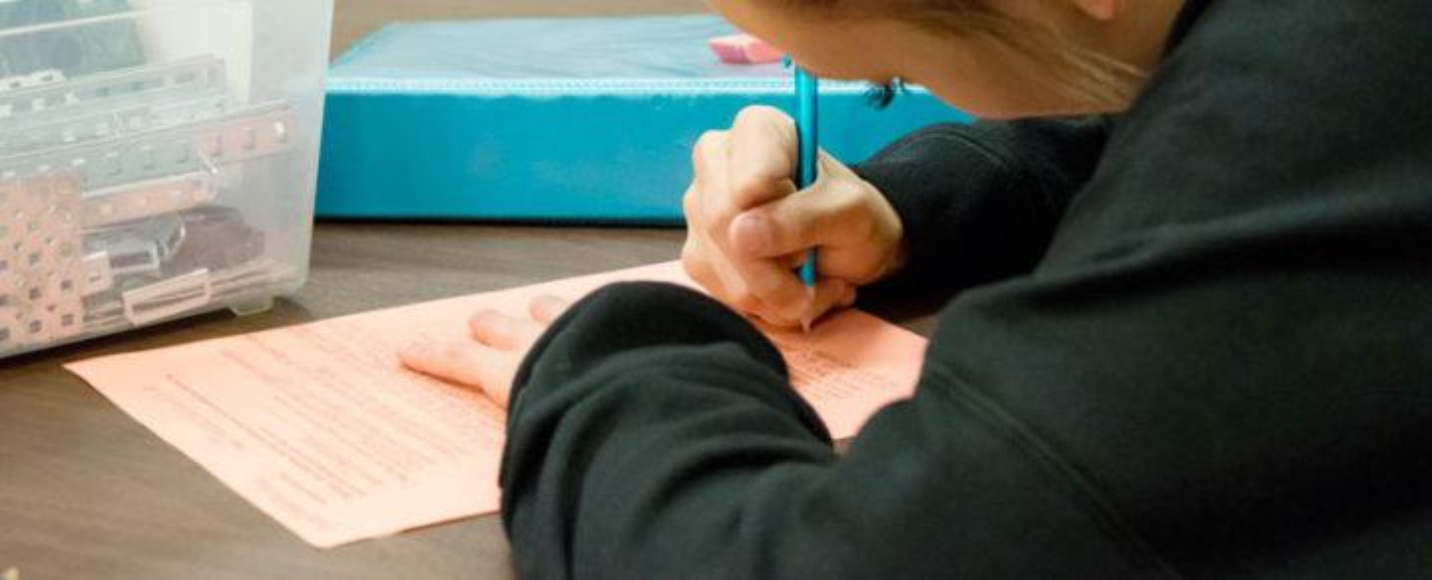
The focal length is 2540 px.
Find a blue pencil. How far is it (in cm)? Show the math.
Pixel: (807, 148)
Edge pixels: (803, 68), (809, 288)
Size in the image = sqrt((809 - 803)^2 + (288 - 68)^2) = 220 px
Physical size: about 10.3 cm
Distance from the camera = focal length * physical size / size in the image = 2540 * 10.3 / 220 = 118.9 cm
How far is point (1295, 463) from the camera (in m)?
0.825
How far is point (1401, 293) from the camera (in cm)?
81.9
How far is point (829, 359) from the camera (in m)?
1.150
